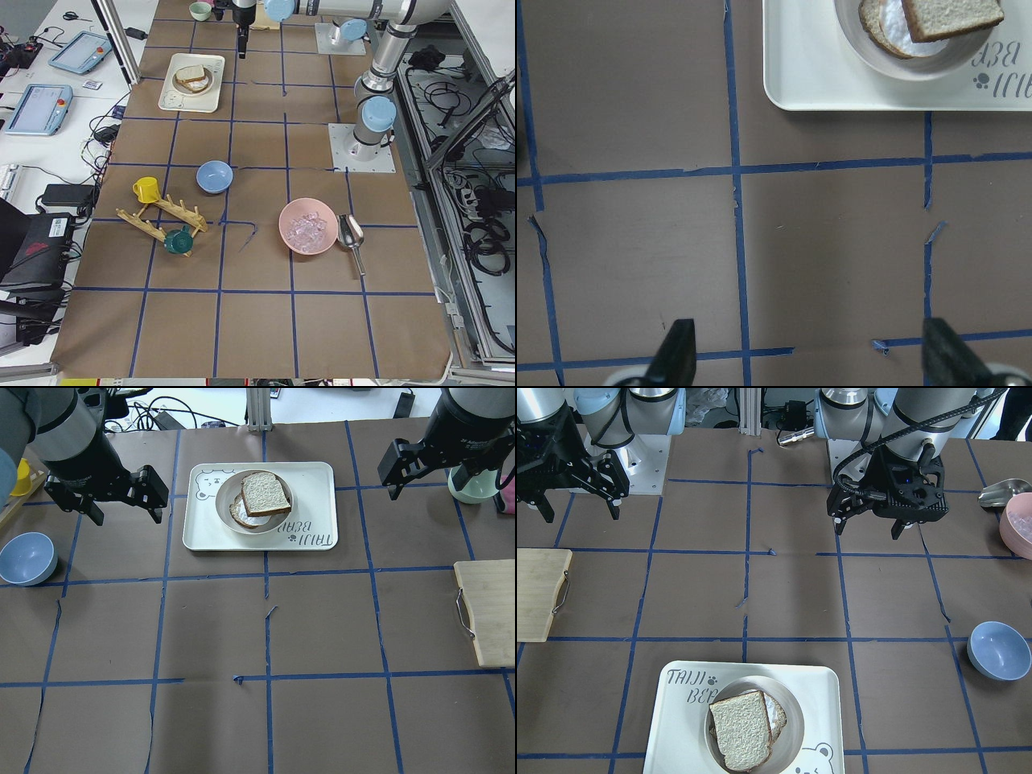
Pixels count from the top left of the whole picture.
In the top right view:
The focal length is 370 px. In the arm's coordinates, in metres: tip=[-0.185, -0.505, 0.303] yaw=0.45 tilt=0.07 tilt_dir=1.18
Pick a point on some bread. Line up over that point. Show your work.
Bread: at (951, 14)
Where the gripper would land: (775, 224)
Offset right in the picture ≈ 0.193 m
Offset up in the picture ≈ 0.233 m
Picture right, in the arm's axes = (cos(yaw), sin(yaw)) = (cos(0.45), sin(0.45)) = (0.900, 0.435)
Picture up, in the arm's axes = (-sin(yaw), cos(yaw)) = (-0.435, 0.900)
Move = offset right · picture right + offset up · picture up = 0.193 · (0.900, 0.435) + 0.233 · (-0.435, 0.900) = (0.072, 0.294) m
Goal = tip + move = (-0.185, -0.505) + (0.072, 0.294) = (-0.113, -0.211) m
Length of the move = √(0.072² + 0.294²) = 0.303 m
Already lined up (within 0.02 m)? 0.303 ≥ 0.02, so no
